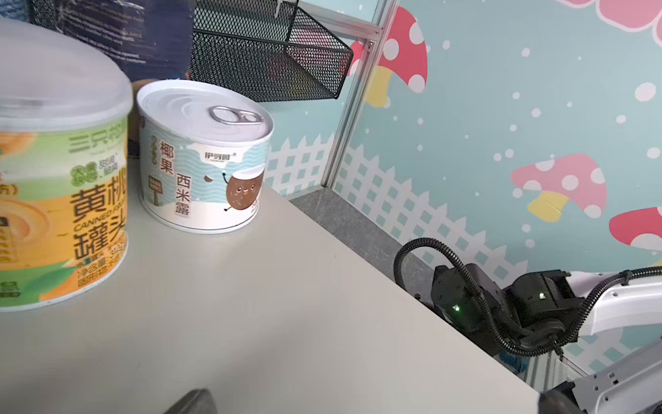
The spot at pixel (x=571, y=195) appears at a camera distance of 0.66 m.
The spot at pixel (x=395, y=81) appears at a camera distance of 0.87 m.
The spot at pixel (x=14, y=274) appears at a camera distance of 0.14 m.
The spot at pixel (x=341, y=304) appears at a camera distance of 0.21 m.
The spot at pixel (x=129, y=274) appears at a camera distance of 0.18 m.
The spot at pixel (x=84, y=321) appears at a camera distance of 0.16 m.
